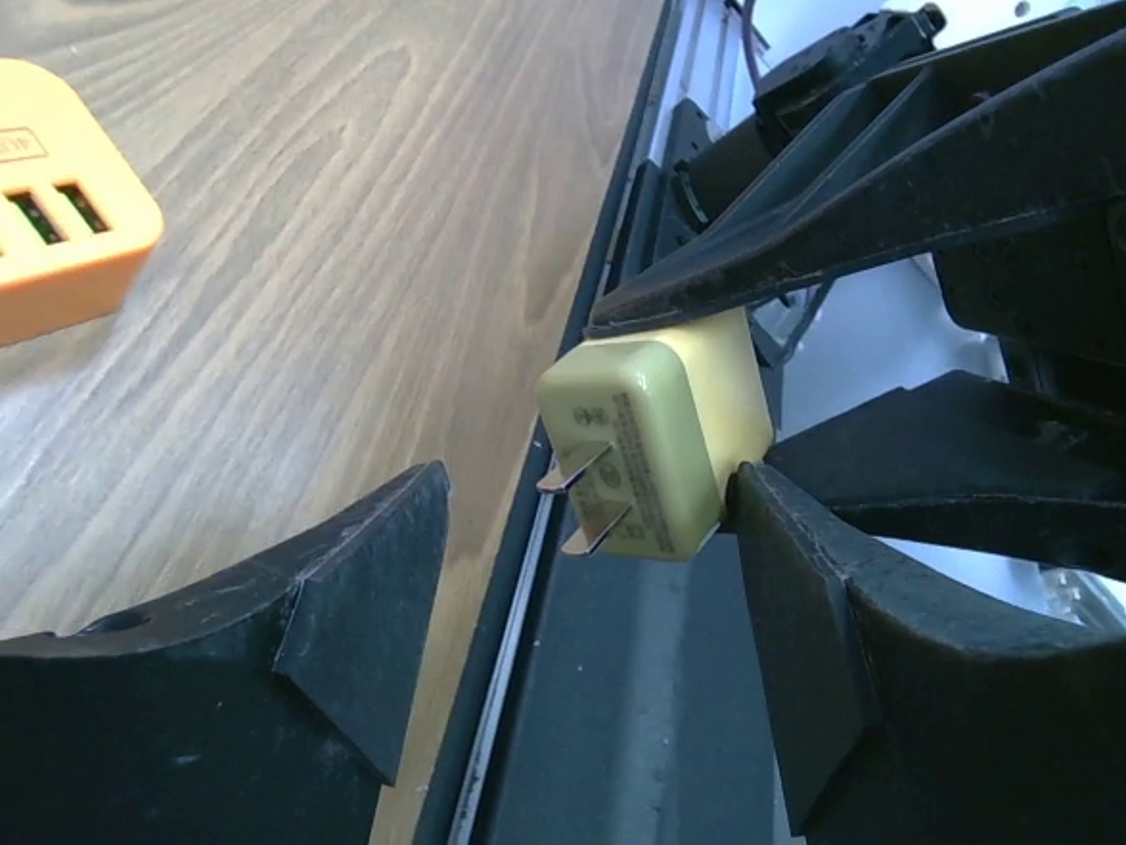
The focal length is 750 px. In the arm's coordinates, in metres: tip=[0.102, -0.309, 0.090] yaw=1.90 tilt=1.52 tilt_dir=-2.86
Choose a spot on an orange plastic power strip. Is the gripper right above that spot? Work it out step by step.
Orange plastic power strip: pixel (79, 213)
Where the gripper would land: (588, 477)
Gap right in the picture ≈ -0.096 m
Gap up in the picture ≈ 0.053 m
Picture right, in the arm's axes = (cos(yaw), sin(yaw)) = (cos(1.90), sin(1.90)) = (-0.323, 0.946)
Picture up, in the arm's axes = (-sin(yaw), cos(yaw)) = (-0.946, -0.323)
Move = gap right × picture right + gap up × picture up = -0.096 × (-0.323, 0.946) + 0.053 × (-0.946, -0.323) = (-0.019, -0.108) m
New position = tip + move = (0.102, -0.309) + (-0.019, -0.108) = (0.083, -0.417) m
Length of the move = √((-0.019)² + (-0.108)²) = 0.110 m
Lined up (within 0.02 m)? 0.110 ≥ 0.02, so no
